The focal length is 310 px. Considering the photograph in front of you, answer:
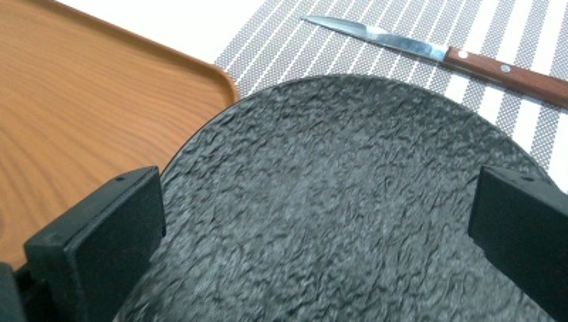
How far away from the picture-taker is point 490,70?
0.195 m

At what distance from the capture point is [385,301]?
139mm

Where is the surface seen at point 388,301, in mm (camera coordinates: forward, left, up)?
(139, -47, -64)

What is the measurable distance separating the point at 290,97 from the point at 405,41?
0.342 feet

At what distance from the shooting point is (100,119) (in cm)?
19.5

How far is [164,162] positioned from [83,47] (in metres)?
0.121

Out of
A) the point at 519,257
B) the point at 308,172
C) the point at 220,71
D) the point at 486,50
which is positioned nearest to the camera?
the point at 519,257

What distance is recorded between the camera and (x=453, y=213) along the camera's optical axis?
153 millimetres

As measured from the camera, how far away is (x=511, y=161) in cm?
15.5

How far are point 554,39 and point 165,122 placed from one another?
0.276 meters

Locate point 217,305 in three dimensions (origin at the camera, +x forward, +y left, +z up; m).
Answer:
(0.138, 0.029, -0.065)

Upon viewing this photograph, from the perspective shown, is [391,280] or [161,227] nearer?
[161,227]

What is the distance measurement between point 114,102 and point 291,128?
12.0 centimetres

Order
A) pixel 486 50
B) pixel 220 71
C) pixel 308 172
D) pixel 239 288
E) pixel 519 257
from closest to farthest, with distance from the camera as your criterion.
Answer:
pixel 519 257, pixel 239 288, pixel 308 172, pixel 220 71, pixel 486 50

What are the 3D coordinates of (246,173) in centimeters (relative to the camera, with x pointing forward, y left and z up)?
(16.3, 2.0, -0.7)

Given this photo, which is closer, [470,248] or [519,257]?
[519,257]

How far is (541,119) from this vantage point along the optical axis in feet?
0.622

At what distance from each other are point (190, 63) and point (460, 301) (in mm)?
201

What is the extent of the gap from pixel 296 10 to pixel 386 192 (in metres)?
0.161

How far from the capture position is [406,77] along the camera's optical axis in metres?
0.207

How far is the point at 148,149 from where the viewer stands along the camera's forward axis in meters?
0.185

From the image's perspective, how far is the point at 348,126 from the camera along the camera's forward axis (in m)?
0.173

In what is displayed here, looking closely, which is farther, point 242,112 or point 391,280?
point 242,112
